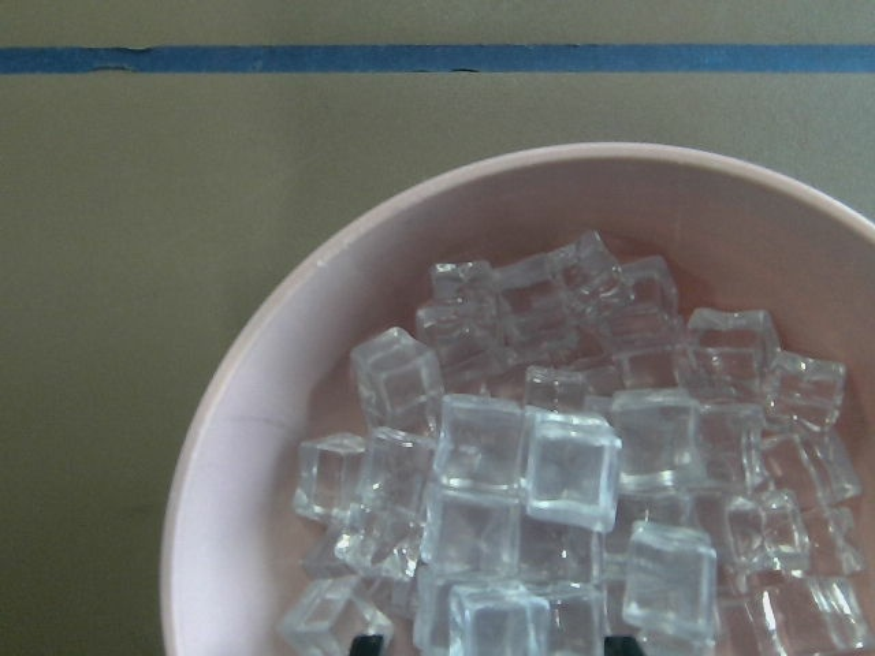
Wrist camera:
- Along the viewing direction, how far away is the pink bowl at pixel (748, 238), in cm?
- 16.0 cm
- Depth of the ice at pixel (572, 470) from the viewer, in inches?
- 6.4 in
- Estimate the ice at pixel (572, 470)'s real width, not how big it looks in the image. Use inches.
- 0.9 in
